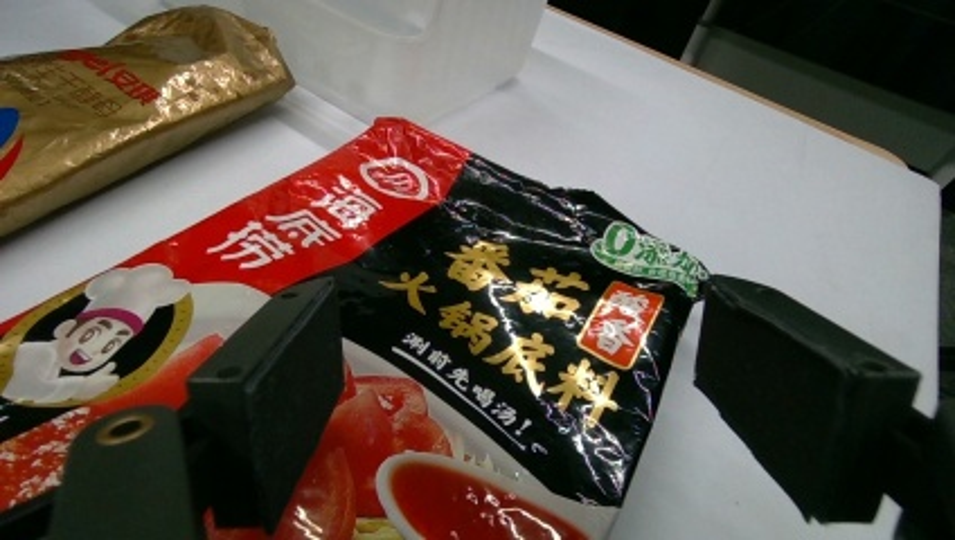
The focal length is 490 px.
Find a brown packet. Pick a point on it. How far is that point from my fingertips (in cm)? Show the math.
Where the fingertips would meet: at (515, 298), depth ≈ 11.2 cm
Brown packet: at (106, 106), depth ≈ 18.4 cm
Ahead = object depth - fingertip depth = 18.4 - 11.2 = 7.2 cm
Right of the fingertips ≈ -14.9 cm
Down from the fingertips ≈ -6.8 cm
Straight-line distance = sqrt(ahead^2 + right^2 + down^2) = sqrt(7.2^2 + (-14.9)^2 + (-6.8)^2) = 17.9 cm
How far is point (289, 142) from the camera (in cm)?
23.4
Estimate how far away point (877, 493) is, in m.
0.064
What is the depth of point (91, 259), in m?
0.168
